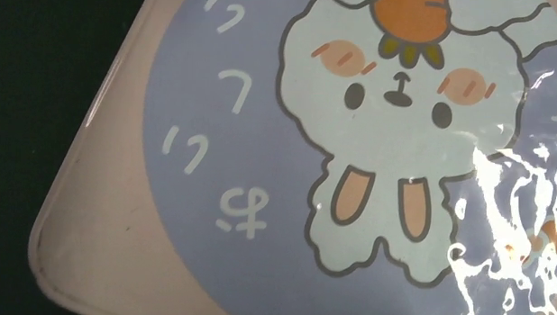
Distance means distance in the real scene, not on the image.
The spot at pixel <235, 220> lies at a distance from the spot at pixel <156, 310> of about 0.034 m.
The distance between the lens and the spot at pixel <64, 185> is 0.120 m.
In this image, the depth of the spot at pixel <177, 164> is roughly 0.123 m.
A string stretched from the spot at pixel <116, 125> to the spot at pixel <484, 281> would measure 0.126 m.
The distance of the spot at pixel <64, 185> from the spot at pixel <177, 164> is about 0.033 m.
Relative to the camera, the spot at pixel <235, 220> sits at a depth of 0.121 m.
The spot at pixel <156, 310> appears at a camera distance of 0.115 m.
